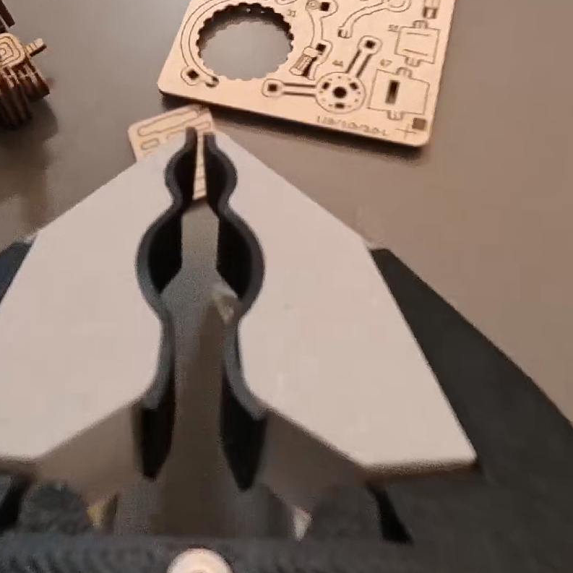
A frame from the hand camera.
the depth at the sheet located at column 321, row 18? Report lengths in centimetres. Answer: About 20 cm.
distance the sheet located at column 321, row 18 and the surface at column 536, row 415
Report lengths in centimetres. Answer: About 16 cm.
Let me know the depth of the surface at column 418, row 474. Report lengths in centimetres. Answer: About 7 cm.
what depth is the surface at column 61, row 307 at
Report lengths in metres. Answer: About 0.08 m.
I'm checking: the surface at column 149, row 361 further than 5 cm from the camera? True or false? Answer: True.
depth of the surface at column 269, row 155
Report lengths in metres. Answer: About 0.19 m.
